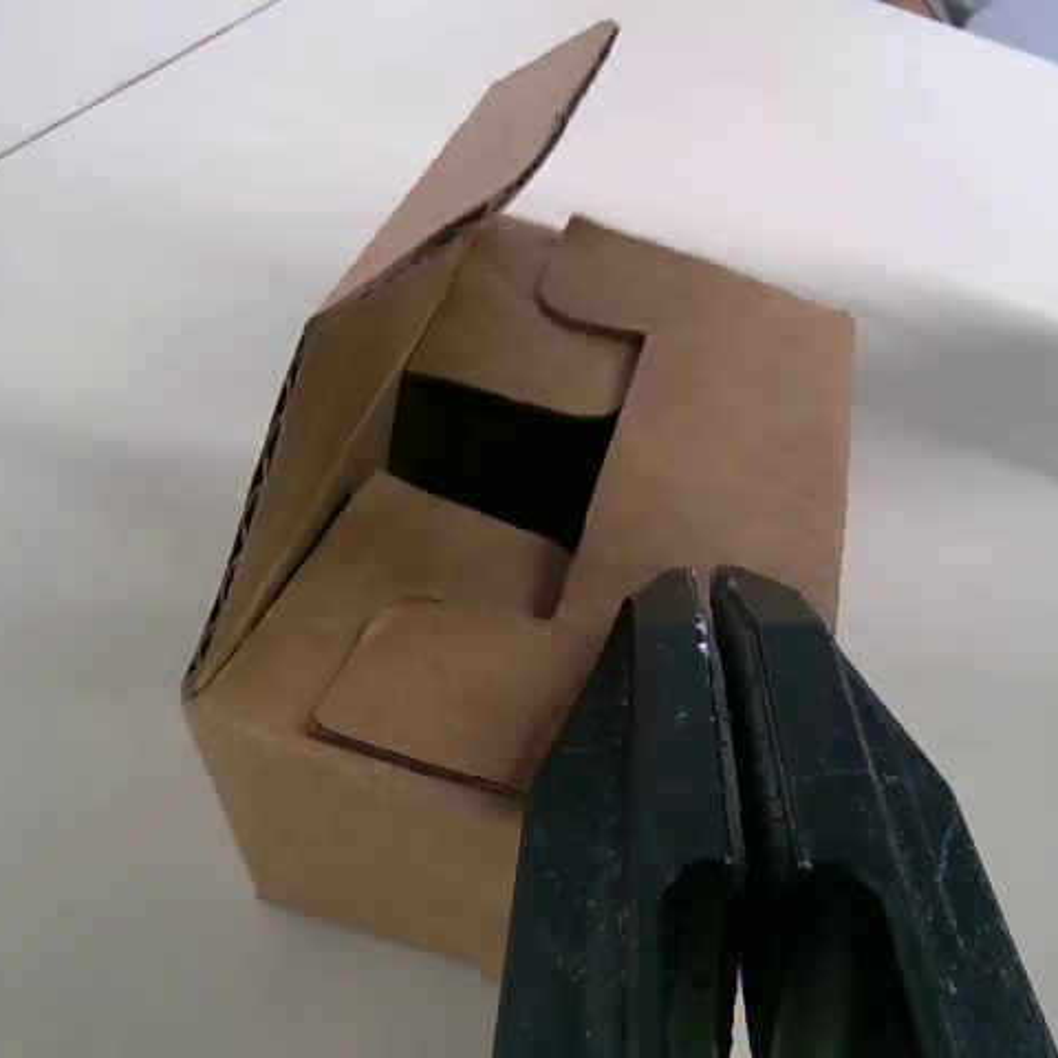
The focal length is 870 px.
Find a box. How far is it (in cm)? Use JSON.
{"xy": [530, 419], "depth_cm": 12.4}
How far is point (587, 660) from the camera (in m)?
0.10
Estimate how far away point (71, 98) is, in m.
0.26
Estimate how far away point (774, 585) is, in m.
0.09
